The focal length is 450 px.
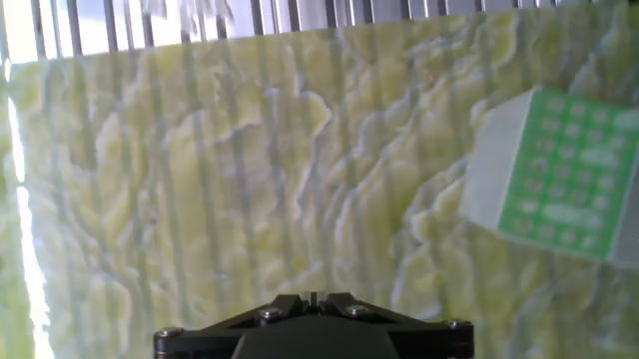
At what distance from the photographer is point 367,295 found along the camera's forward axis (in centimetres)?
48.7

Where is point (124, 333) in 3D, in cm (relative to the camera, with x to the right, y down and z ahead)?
(-21.4, 17.1, 49.0)

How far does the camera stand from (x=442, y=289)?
1.594ft

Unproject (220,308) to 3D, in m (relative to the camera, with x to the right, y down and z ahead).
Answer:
(-0.111, 0.144, 0.489)

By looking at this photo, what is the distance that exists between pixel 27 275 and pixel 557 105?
1.792 feet

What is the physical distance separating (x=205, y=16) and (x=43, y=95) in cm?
19.5

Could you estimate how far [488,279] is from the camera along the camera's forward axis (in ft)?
1.592

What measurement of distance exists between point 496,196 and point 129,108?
0.383 meters

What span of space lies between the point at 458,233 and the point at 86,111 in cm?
42.3

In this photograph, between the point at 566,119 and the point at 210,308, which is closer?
the point at 566,119

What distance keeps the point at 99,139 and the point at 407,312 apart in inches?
15.04

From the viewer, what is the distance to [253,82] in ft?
1.601

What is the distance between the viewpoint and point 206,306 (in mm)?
489

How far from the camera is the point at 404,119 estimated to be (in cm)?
48.6

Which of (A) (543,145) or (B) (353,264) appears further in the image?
(B) (353,264)

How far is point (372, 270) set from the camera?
0.487 meters

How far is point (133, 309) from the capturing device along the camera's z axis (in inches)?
19.29

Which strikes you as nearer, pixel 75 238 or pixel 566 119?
pixel 566 119

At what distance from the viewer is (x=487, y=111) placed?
19.10 inches

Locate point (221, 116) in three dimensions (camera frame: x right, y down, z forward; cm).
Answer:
(-11.0, -6.4, 48.8)

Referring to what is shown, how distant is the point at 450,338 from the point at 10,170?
52.8 cm
